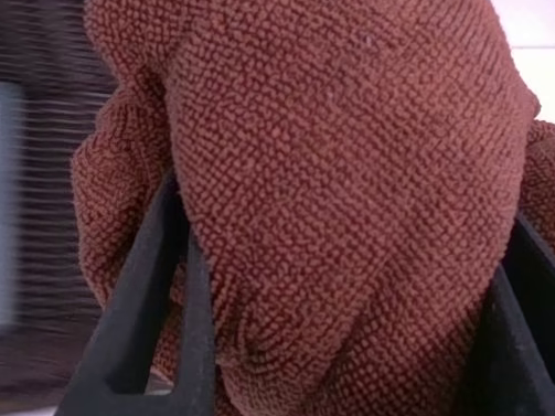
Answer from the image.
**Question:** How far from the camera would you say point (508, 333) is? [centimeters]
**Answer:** 9 centimeters

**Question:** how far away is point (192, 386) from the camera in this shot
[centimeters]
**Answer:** 8 centimeters

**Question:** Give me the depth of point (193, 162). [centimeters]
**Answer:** 10 centimeters

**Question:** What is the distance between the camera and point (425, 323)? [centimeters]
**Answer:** 9 centimeters

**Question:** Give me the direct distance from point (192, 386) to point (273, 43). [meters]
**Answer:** 0.05 meters

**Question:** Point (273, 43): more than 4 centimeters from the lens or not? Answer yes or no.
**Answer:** Yes

